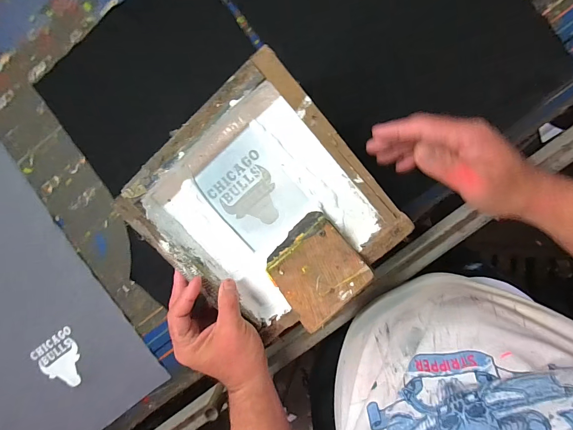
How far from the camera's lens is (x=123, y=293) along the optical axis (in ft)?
1.645

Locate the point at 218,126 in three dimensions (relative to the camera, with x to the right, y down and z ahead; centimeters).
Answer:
(-7.9, -10.3, 37.2)

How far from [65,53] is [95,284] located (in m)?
0.363

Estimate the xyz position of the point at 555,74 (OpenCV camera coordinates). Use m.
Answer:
(0.363, -0.190, 0.434)

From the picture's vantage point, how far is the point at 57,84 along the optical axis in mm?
495

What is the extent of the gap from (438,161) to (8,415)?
0.756 meters

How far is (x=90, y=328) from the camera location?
51.0cm

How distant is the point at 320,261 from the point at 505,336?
7.70 inches

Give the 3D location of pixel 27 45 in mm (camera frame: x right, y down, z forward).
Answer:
(-400, -263, 497)

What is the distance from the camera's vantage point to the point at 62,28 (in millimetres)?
489

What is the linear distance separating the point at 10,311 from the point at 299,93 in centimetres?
60.2

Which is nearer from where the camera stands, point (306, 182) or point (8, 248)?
point (306, 182)

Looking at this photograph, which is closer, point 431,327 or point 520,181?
point 520,181

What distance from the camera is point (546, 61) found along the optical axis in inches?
17.10

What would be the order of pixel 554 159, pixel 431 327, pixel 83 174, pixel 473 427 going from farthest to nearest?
1. pixel 83 174
2. pixel 554 159
3. pixel 431 327
4. pixel 473 427

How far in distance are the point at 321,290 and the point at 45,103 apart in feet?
1.666

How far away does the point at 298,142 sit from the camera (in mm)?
380

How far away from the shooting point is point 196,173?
39.9cm

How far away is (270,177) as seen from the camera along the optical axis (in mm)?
397

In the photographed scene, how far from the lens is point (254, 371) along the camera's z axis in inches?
14.44

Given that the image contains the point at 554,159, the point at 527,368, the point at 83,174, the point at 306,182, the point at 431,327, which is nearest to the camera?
the point at 527,368

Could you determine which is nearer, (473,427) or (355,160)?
(473,427)

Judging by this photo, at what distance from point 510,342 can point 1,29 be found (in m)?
0.801
